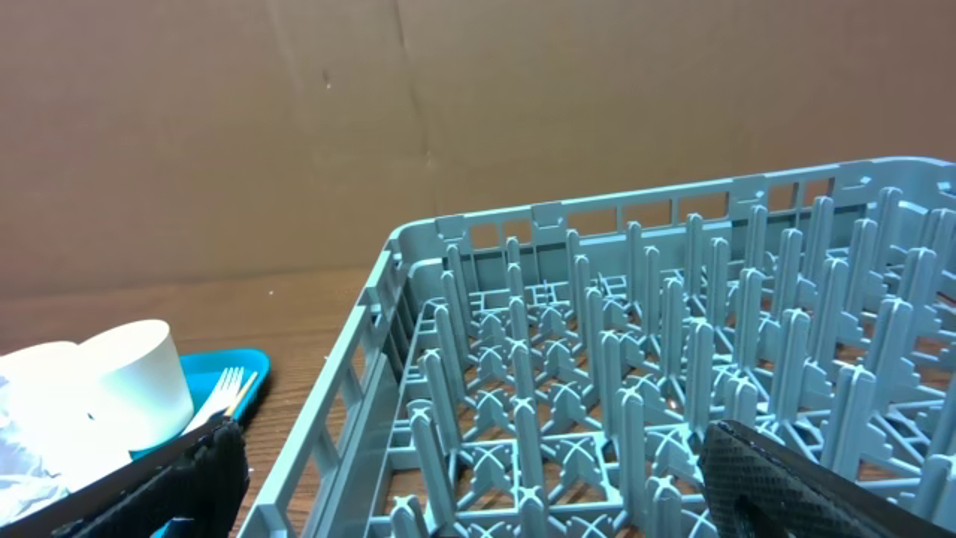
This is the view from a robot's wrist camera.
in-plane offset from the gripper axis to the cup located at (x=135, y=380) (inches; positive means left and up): (9.8, -5.9)
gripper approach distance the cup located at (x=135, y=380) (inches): 8.3
